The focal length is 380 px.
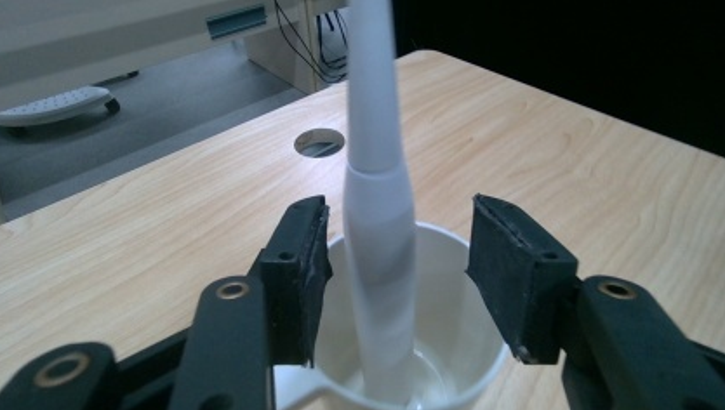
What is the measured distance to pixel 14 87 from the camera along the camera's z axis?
100.2cm

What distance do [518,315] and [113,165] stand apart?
1.592 meters

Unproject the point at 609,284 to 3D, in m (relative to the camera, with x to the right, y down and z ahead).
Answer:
(0.044, 0.014, 0.067)

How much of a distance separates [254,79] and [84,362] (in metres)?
1.912

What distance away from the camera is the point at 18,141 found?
1477 millimetres

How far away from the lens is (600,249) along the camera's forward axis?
0.878 ft

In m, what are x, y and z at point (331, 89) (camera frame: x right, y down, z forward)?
(-0.037, -0.136, 0.443)

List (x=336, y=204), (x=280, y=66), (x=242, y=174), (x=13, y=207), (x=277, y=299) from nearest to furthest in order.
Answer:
(x=277, y=299), (x=336, y=204), (x=242, y=174), (x=13, y=207), (x=280, y=66)

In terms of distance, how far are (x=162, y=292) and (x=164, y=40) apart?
1197 mm

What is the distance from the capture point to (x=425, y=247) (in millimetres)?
163

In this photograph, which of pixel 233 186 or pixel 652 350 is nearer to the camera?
pixel 652 350

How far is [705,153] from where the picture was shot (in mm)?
342

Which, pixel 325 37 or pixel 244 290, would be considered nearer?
pixel 244 290

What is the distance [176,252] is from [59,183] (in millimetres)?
1368

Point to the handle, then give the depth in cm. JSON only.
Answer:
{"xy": [379, 212], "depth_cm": 11.7}

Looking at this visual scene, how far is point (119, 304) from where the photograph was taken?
246mm

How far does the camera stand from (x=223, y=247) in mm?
278

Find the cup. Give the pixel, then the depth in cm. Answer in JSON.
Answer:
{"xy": [447, 353], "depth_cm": 19.2}

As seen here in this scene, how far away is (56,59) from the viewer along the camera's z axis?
1.027m
